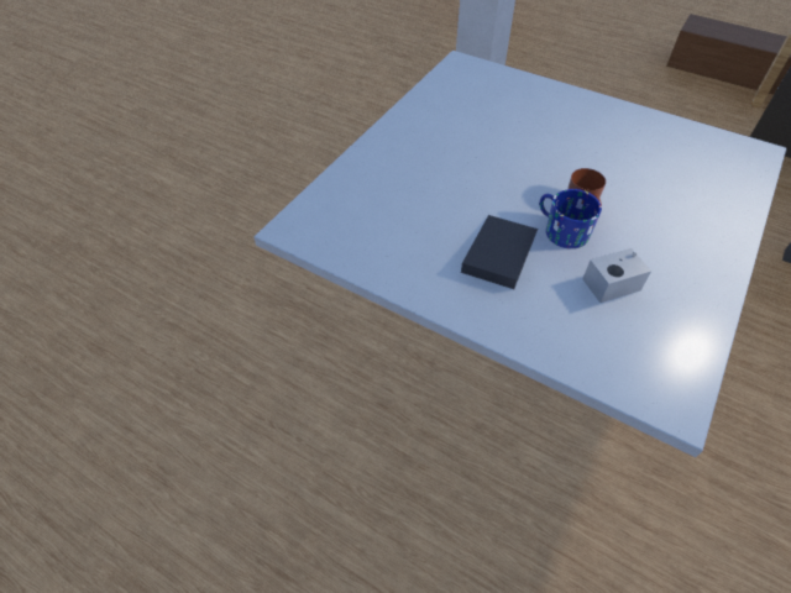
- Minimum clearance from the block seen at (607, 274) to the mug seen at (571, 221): 3.0 inches
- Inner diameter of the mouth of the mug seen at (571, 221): 3.6 inches
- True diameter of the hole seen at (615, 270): 1.3 inches
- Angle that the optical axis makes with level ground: 51°
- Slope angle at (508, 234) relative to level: 9°
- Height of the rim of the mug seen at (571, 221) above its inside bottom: 3.0 inches
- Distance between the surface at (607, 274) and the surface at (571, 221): 5.3 inches
